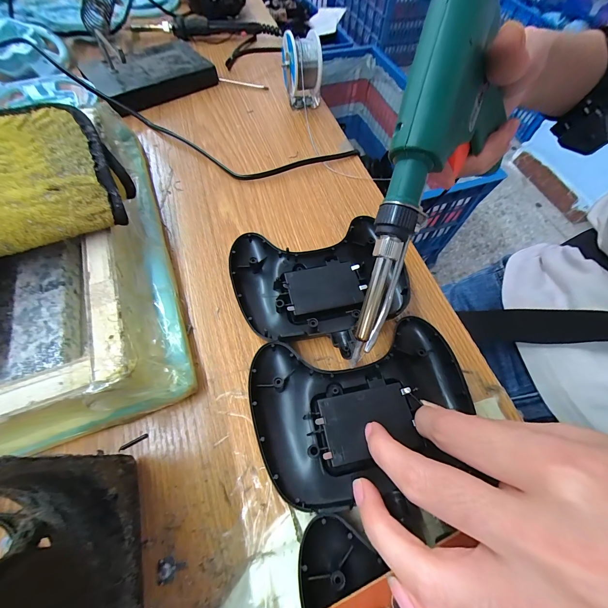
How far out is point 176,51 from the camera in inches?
13.78

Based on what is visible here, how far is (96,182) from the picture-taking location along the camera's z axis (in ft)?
0.594

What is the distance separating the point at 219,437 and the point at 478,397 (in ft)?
0.531

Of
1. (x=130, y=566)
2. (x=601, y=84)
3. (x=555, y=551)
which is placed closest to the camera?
(x=555, y=551)

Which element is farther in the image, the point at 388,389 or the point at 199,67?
the point at 199,67

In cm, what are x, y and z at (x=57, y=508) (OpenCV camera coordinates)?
(-11.0, 9.1, 12.8)

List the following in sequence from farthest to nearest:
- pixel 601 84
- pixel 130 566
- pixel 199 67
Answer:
pixel 199 67, pixel 601 84, pixel 130 566

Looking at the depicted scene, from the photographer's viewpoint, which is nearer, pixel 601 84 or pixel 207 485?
pixel 207 485

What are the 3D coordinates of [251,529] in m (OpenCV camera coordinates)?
(-0.027, 0.116, 0.148)

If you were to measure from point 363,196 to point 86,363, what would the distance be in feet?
0.799

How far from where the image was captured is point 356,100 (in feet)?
4.253

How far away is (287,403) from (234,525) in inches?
2.55

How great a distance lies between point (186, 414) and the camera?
173 millimetres

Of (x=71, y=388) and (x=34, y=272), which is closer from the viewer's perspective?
(x=71, y=388)

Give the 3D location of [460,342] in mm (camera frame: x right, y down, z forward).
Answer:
(109, 27, 200)

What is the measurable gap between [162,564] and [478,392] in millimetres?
199

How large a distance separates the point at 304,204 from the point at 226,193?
7.2 centimetres

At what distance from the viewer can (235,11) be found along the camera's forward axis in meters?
0.442

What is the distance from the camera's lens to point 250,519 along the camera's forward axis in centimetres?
15.0

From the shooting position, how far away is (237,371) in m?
0.186

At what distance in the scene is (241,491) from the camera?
155 millimetres

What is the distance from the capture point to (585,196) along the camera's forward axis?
1246 millimetres

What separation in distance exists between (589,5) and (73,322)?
90.41 inches
